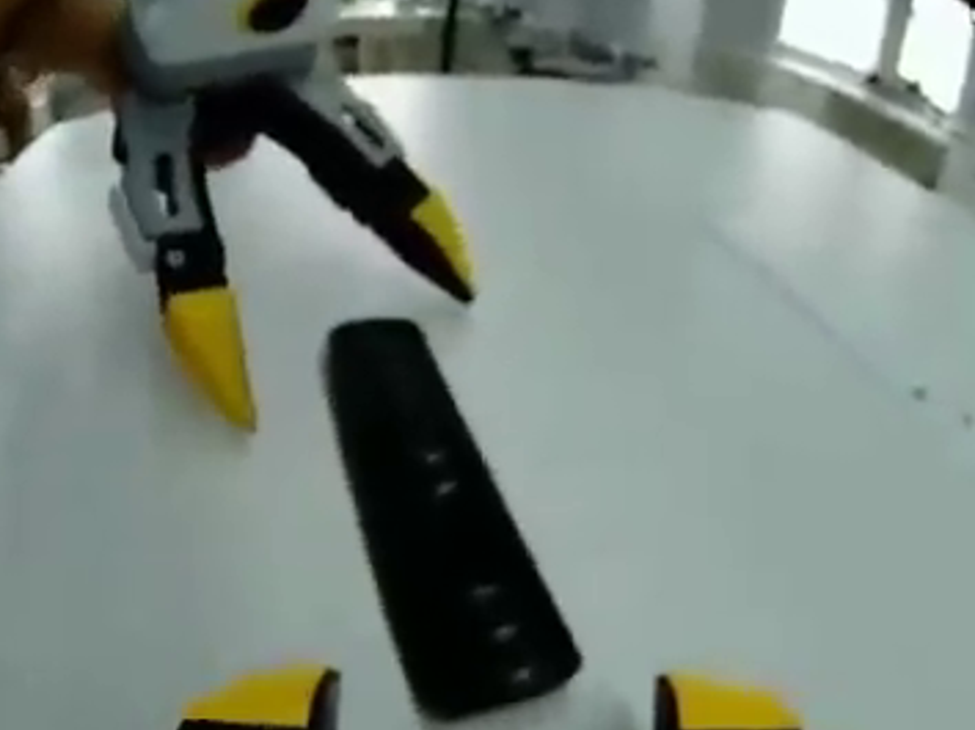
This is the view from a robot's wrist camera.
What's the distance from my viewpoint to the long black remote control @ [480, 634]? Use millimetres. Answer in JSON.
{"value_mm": 133}
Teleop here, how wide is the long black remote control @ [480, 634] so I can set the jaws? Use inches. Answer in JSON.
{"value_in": 1.6}
